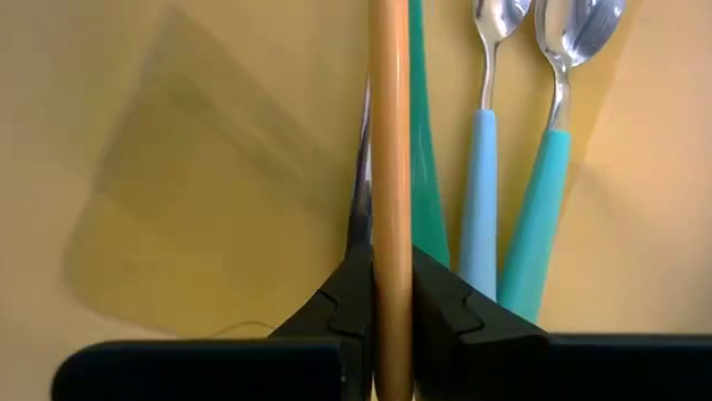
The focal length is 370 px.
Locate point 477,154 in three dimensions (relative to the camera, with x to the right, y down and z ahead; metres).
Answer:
(0.044, -0.017, 0.133)

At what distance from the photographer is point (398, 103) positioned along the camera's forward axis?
0.082 metres

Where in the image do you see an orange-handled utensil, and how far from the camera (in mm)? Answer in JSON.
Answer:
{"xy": [390, 133], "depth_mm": 81}

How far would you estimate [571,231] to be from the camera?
15.9 centimetres

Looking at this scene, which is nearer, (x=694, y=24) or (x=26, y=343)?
(x=26, y=343)

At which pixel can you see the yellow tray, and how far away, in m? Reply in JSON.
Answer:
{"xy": [199, 133], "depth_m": 0.120}

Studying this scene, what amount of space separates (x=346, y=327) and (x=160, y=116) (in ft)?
0.309

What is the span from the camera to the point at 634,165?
165 mm

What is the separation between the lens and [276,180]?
0.127m

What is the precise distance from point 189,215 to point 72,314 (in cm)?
4.6

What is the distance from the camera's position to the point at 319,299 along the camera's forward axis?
7.3 centimetres

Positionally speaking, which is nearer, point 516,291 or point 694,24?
point 516,291

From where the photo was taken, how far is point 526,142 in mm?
149

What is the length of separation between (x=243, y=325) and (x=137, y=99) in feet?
0.265

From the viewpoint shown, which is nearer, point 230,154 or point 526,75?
point 230,154

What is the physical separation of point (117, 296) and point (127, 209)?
28 mm

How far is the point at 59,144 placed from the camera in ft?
0.360

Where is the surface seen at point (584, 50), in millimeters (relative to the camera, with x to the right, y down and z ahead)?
(89, -58, 142)

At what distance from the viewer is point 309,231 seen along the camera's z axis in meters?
0.131
